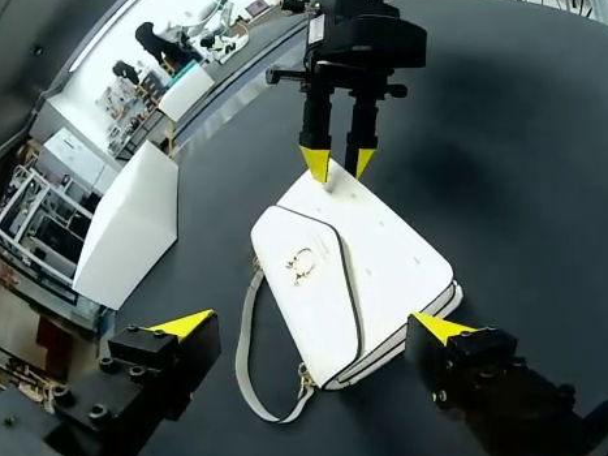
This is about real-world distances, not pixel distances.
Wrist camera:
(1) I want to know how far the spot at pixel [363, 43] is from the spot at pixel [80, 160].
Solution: 5696 mm.
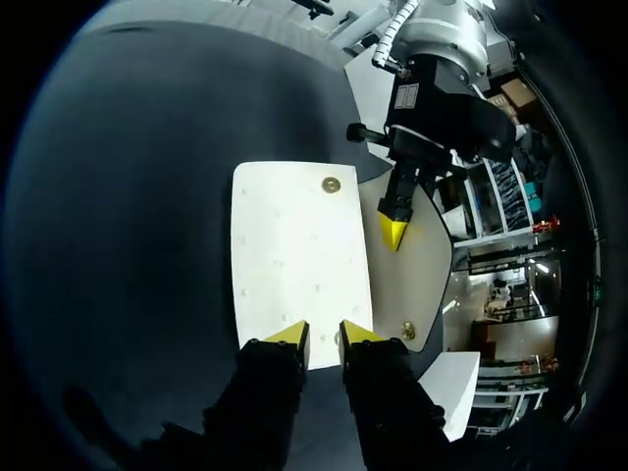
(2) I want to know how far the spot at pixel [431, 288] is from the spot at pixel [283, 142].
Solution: 276 mm.
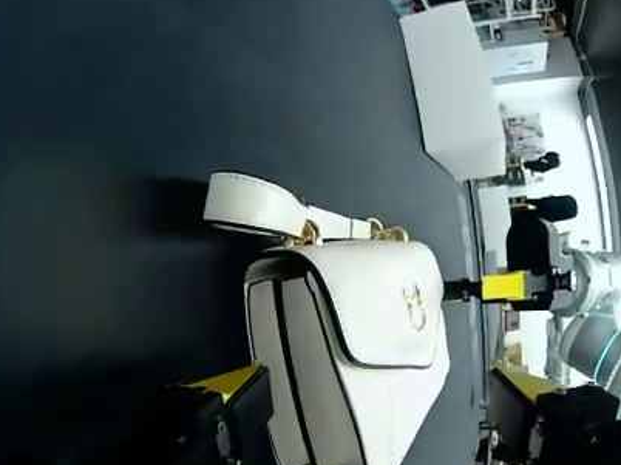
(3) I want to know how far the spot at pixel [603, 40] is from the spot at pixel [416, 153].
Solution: 5287 mm.
